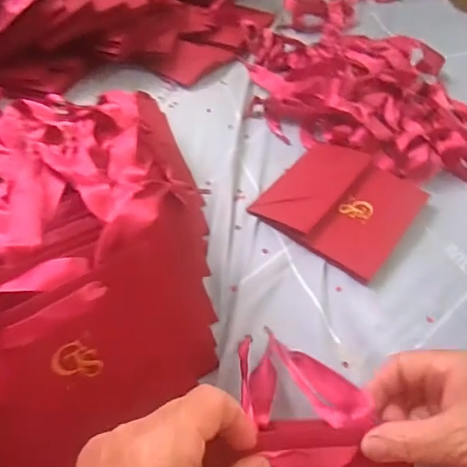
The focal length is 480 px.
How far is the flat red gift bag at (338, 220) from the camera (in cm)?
48.5
